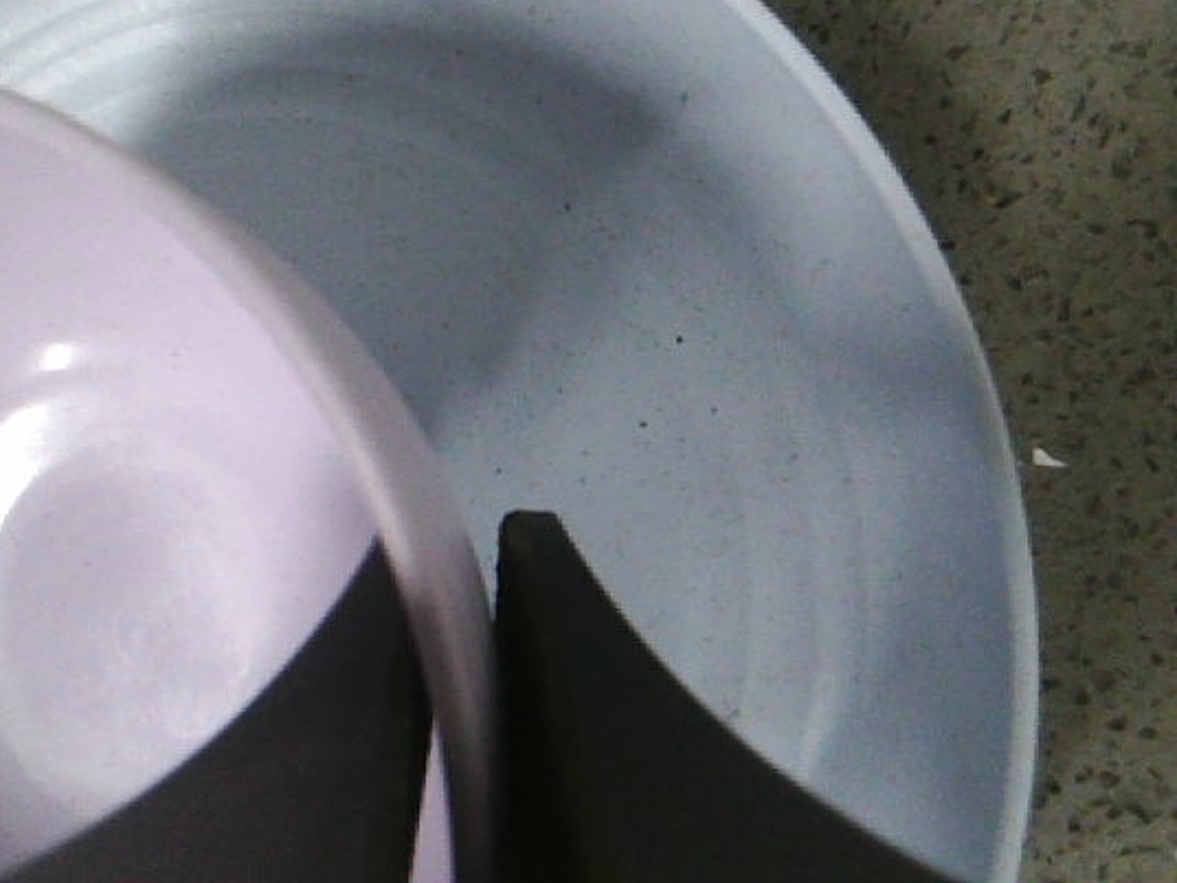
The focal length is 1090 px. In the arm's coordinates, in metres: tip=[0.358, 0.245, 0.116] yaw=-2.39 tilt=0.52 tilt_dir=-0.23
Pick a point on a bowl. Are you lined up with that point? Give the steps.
Bowl: at (91, 460)
Spot straight below the gripper: (483, 591)
Error right in the picture ≈ -0.062 m
Error up in the picture ≈ 0.011 m
Picture right, in the arm's axes = (cos(yaw), sin(yaw)) = (cos(-2.39), sin(-2.39)) = (-0.731, -0.683)
Picture up, in the arm's axes = (-sin(yaw), cos(yaw)) = (0.683, -0.731)
Move = error right · picture right + error up · picture up = -0.062 · (-0.731, -0.683) + 0.011 · (0.683, -0.731) = (0.053, 0.034) m
Goal = tip + move = (0.358, 0.245) + (0.053, 0.034) = (0.411, 0.279) m
Distance to move = √(0.053² + 0.034²) = 0.063 m
Lined up (within 0.02 m)? 0.063 ≥ 0.02, so no
